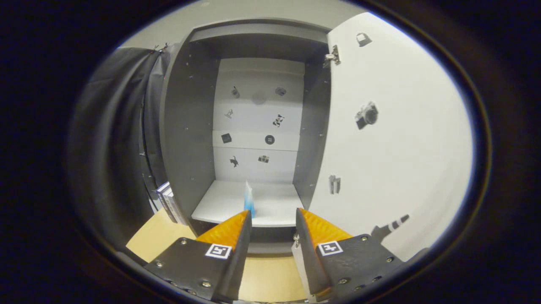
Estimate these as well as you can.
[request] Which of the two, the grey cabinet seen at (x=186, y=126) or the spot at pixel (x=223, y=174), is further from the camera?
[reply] the spot at pixel (x=223, y=174)
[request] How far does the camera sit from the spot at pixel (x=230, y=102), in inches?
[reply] 18.9 in
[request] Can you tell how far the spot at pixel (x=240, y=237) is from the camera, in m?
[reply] 0.087 m
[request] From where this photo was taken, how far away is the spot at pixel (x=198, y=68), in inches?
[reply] 10.7 in
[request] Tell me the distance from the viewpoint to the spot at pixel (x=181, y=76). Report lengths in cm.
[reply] 20.9 cm
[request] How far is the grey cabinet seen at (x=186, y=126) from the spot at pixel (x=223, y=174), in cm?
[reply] 32.1 cm
